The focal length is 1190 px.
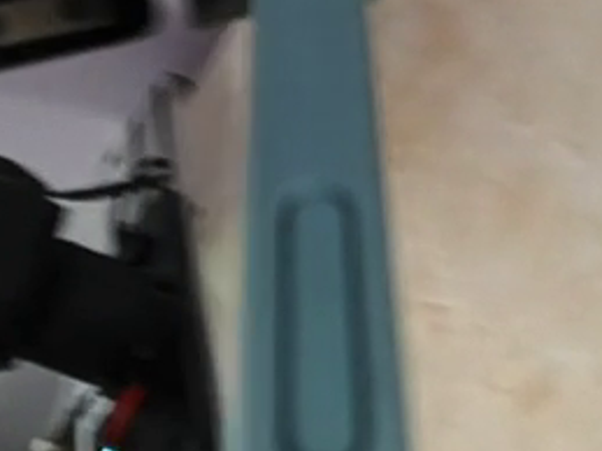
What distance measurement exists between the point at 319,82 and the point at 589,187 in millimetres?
318

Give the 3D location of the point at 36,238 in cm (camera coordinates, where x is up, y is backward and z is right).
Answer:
(-0.6, -53.4, -12.1)

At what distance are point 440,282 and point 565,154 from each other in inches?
2.64

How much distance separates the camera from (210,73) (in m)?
0.696

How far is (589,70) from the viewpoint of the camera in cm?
39.6

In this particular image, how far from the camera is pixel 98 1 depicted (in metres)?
0.259

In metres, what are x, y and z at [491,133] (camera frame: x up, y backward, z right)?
(0.033, -0.431, 0.070)

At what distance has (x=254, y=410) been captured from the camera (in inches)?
2.07

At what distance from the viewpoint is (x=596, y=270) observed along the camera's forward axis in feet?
1.173

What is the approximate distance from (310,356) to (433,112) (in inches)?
16.71

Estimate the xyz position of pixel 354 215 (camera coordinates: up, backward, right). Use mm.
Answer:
(1, -60, 3)

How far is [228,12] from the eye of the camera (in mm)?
250

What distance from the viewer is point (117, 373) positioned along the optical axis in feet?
1.868

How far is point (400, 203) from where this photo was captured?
18.38 inches

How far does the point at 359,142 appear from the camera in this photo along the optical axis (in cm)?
6.4
